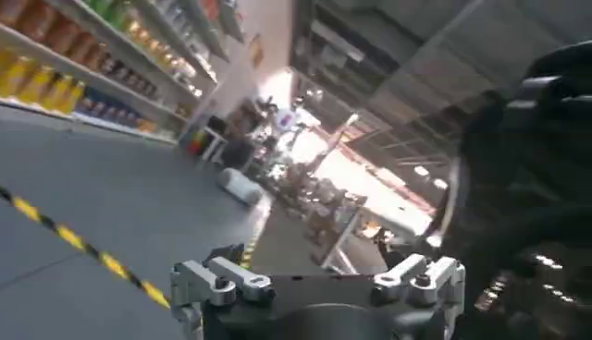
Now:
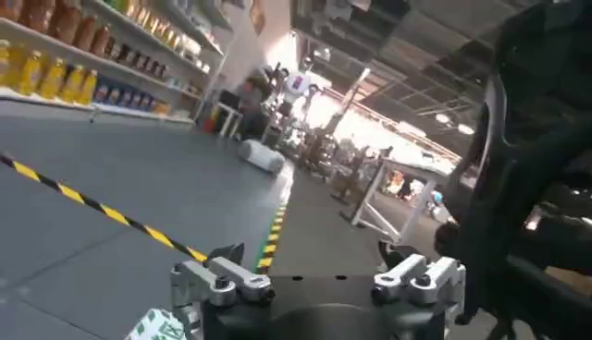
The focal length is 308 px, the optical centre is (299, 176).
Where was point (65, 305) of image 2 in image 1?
out of view
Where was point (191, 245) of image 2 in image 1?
[147, 278]
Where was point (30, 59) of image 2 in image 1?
[16, 64]
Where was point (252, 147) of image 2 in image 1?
[232, 176]
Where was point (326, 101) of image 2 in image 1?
[312, 138]
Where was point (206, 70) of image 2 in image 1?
[198, 95]
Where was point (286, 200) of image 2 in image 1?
[258, 235]
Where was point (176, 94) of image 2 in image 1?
[163, 114]
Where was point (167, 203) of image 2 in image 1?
[131, 228]
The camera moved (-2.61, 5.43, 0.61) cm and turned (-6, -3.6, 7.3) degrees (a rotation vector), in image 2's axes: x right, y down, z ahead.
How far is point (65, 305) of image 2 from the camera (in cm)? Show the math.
In image 1: out of view, so can't triangulate
Estimated depth ≈ 68.6 cm
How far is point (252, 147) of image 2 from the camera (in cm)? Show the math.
In image 1: (232, 176)
Lens distortion: small
Without the rotation = (232, 176) rotated by (6, 3.6, -7.3) degrees = (250, 151)
Parallax in y = 151 - 147 = 4 px, too small to triangulate
Estimated depth ≈ 407.3 cm
